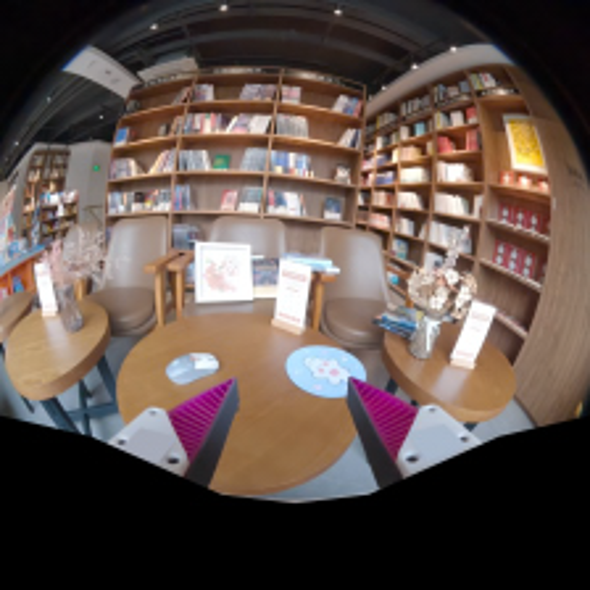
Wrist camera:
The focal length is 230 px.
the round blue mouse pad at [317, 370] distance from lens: 22 inches
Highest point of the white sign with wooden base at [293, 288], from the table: 8 inches
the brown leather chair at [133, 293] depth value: 40 inches
